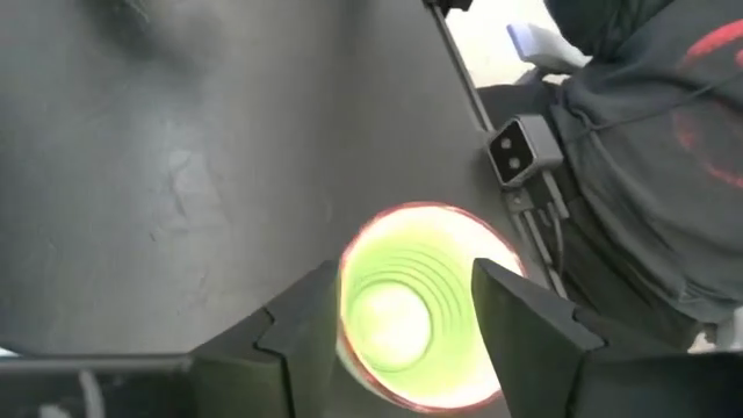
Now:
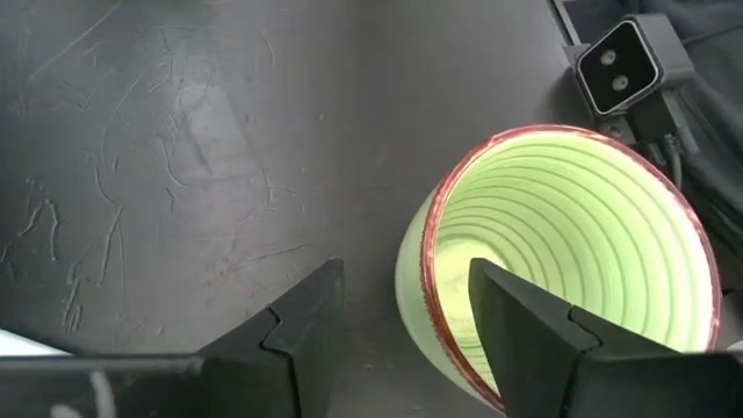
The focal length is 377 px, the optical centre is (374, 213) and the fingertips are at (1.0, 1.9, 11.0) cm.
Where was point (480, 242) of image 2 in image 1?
[396, 290]
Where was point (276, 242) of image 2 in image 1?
[238, 280]
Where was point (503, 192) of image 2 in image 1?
[407, 253]
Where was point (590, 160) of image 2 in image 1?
[462, 233]
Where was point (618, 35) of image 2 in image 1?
[511, 128]
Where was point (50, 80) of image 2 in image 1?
[56, 146]
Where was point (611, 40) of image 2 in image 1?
[507, 131]
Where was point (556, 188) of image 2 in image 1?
[444, 253]
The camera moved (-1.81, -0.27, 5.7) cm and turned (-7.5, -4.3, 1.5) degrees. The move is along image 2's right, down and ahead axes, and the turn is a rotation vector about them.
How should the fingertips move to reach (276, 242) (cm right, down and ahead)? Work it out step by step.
Same point in image 1: (238, 280)
Lens distortion: small, but there's too little parallax to triangulate reliably
Depth ≈ 20.4 cm
Right of the camera = (x - centre x) · depth / focal length = (276 - 374) · 20.4 / 377 = -5.3 cm
Down from the camera = (y - centre y) · depth / focal length = (242 - 213) · 20.4 / 377 = 1.6 cm
Offset = (right, down, depth) - fingertips = (-5.3, 1.6, 20.4) - (1.0, 1.9, 11.0) = (-6.3, -0.3, 9.4) cm
Between the fingers? no
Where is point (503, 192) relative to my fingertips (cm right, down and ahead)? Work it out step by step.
Same point in image 1: (407, 253)
Lens distortion: small
Without the rotation = (407, 253) rotated by (7.5, 4.3, -1.5) degrees = (436, 202)
Shift in x = 436 - 503 = -67 px
Pixels from centre = 436 - 374 = 62 px
Depth = (focal length · move right - pixels from centre · move ahead) / shift = (377 · (-1.81) - 62 · 5.7) / (-67) = (-682.37 - 353.4) / (-67) = -1035.77 / (-67) = 15.5 cm
Right of the camera = (x - centre x) · depth / focal length = (503 - 374) · 15.5 / 377 = 5.3 cm
Down from the camera = (y - centre y) · depth / focal length = (192 - 213) · 15.5 / 377 = -0.9 cm
Offset = (right, down, depth) - fingertips = (5.3, -0.9, 15.5) - (1.0, 1.9, 11.0) = (4.3, -2.8, 4.5) cm
Between the fingers? no
